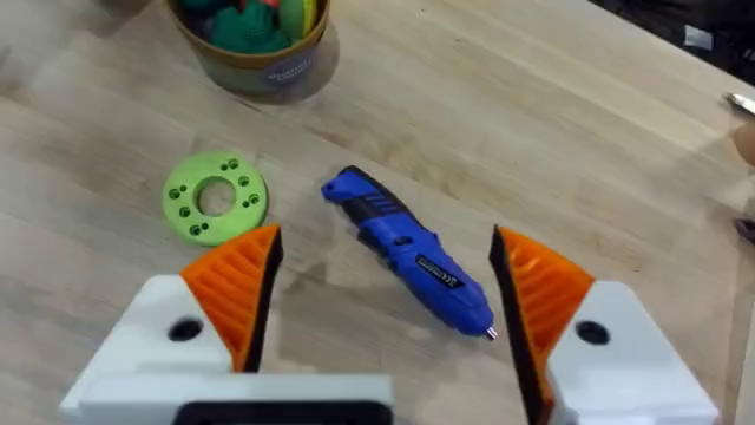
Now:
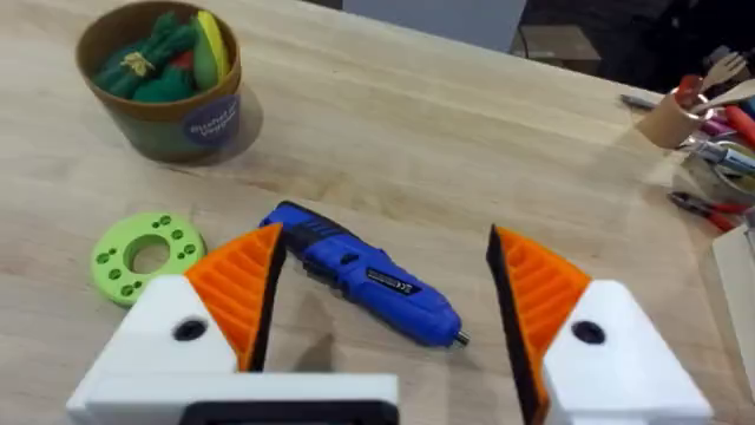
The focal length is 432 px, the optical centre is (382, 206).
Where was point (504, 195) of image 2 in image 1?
[568, 194]
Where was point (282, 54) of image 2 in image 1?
out of view
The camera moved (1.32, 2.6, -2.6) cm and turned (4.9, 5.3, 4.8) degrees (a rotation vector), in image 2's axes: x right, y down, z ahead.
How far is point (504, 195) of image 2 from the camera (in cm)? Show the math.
In image 1: (568, 194)
Lens distortion: small
Corrected for the turn = (568, 194) rotated by (-4.9, -5.3, -4.8) degrees = (522, 217)
Shift in y = 217 - 195 = 22 px
Pixels from centre = 217 - 206 = 11 px
Depth = (focal length · move down - pixels from centre · move ahead) / shift = (432 · 2.6 - 11 · (-2.6)) / 22 = (1123.2 - (-28.6)) / 22 = 1151.8 / 22 = 52.4 cm
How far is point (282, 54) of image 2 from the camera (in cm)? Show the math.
In image 1: out of view, so can't triangulate
Estimated depth ≈ 50.2 cm
